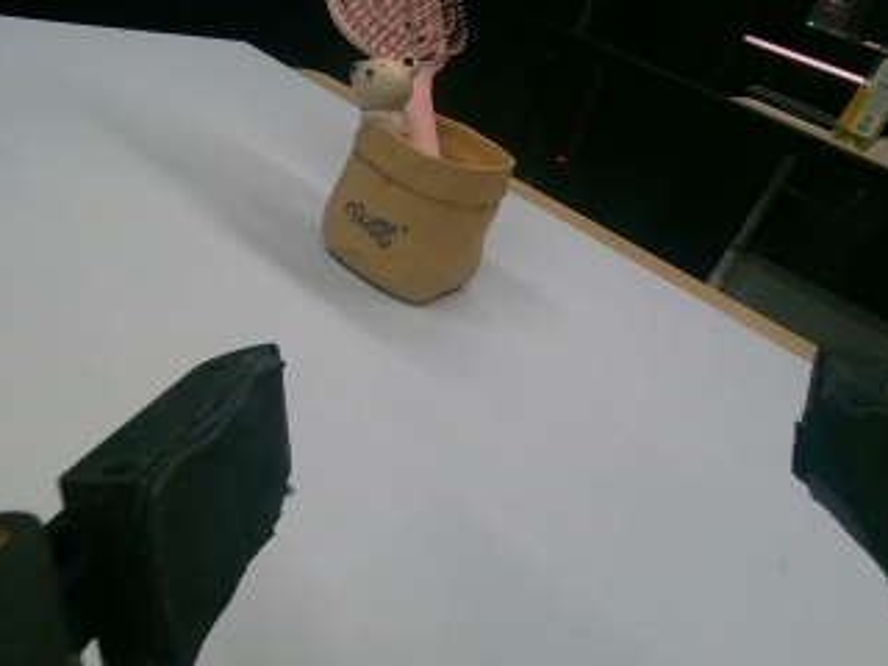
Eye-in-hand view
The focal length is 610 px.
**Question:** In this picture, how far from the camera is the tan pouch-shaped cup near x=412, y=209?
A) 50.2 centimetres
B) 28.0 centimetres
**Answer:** B

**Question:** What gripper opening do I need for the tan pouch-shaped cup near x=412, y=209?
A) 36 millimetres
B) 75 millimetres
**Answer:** B

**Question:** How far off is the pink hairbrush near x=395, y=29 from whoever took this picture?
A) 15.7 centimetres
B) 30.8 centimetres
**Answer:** B

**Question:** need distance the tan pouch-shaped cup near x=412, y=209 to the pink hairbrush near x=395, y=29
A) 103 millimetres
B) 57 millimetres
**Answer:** A

